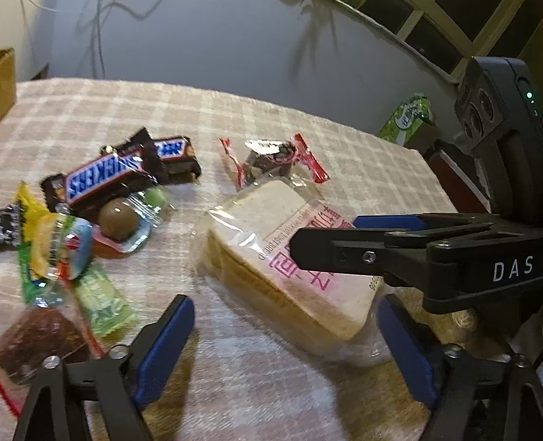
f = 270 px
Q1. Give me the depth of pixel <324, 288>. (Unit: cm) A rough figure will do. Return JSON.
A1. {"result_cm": 13}

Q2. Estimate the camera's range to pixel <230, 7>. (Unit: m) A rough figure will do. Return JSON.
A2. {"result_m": 0.48}

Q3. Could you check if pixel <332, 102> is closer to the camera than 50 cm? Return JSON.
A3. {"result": false}

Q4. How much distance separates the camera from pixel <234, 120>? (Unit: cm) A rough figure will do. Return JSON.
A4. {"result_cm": 27}

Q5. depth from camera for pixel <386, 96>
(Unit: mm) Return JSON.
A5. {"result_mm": 799}

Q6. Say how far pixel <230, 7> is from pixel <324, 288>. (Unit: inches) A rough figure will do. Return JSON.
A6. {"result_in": 26}

